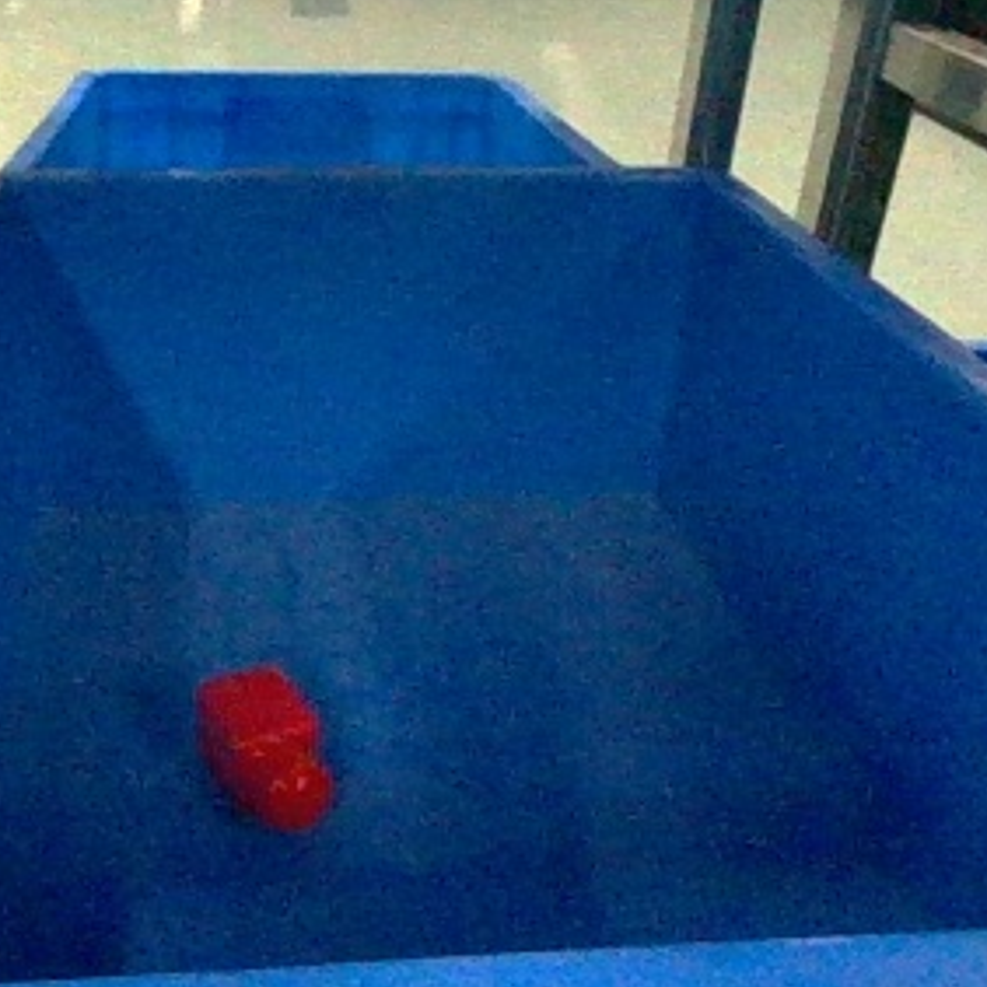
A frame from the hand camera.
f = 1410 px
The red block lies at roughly 47.6 cm from the camera.
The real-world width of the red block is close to 4.5 cm.
